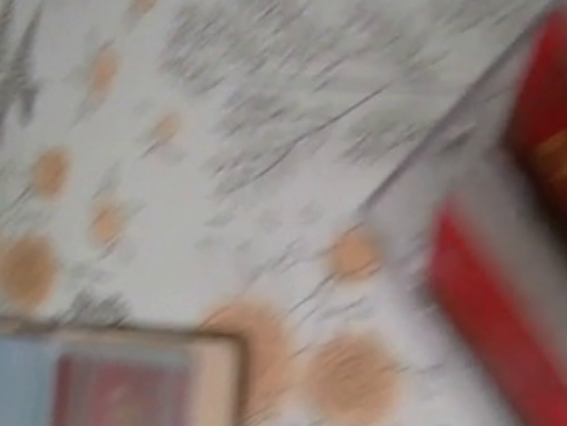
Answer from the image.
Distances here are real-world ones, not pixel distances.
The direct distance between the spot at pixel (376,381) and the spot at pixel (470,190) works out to 80 mm.
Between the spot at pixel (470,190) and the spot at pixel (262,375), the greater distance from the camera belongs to the spot at pixel (262,375).
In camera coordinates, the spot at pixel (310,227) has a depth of 254 mm.
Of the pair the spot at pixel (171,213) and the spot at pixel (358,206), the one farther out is the spot at pixel (171,213).
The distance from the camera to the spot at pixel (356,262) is 243 mm.
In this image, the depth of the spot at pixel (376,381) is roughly 231 mm.
